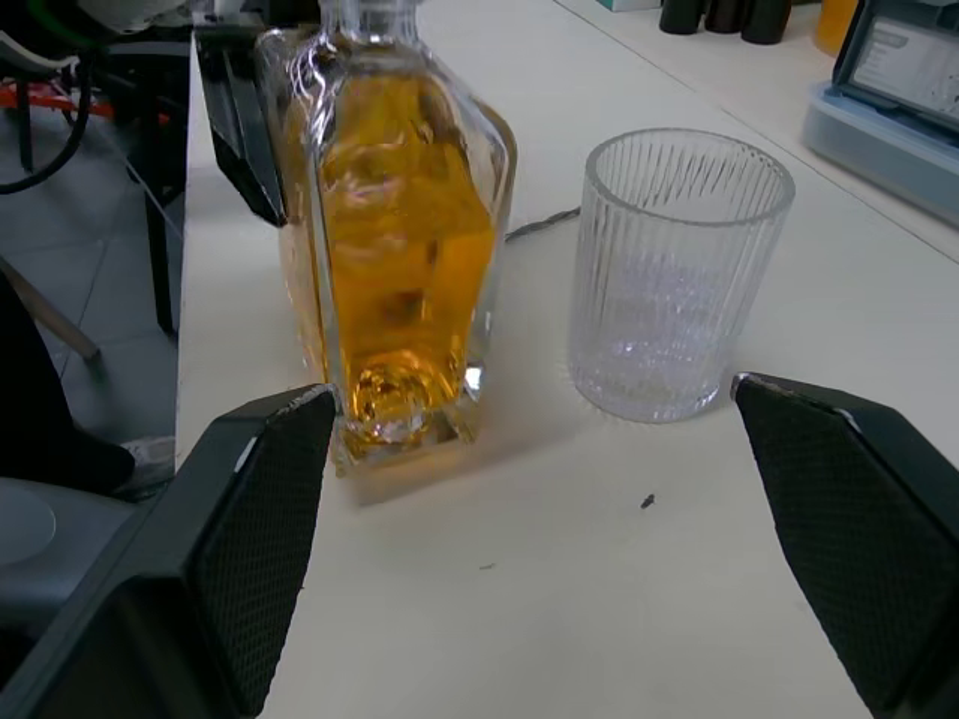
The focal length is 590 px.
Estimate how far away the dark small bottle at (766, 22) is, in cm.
51.0
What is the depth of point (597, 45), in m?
0.547
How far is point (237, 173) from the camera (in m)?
0.172
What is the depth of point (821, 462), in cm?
7.9
